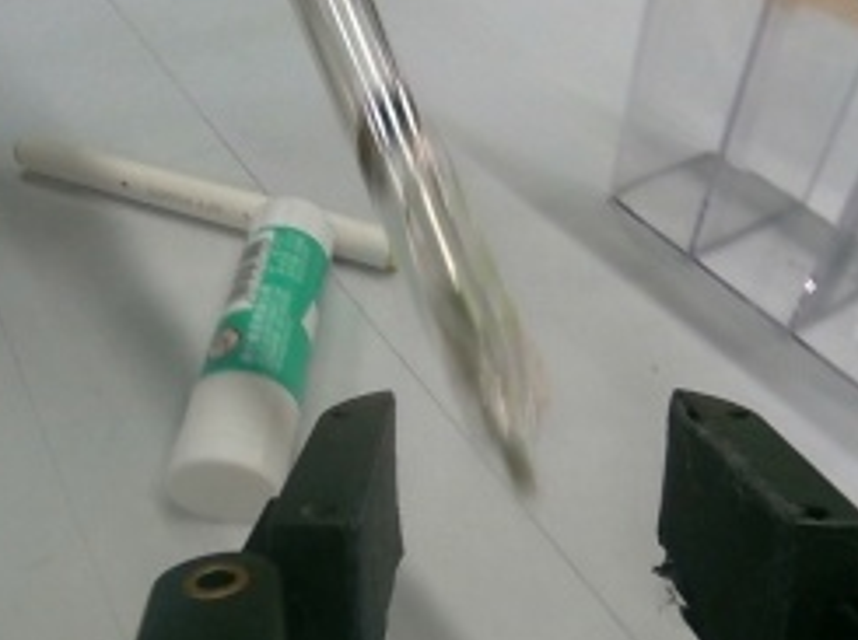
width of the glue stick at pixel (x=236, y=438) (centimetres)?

2 cm

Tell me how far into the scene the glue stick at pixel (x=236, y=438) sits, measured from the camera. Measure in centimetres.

16 cm

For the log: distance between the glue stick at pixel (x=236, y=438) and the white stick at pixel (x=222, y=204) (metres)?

0.12 m

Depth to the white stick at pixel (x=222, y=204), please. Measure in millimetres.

248 mm

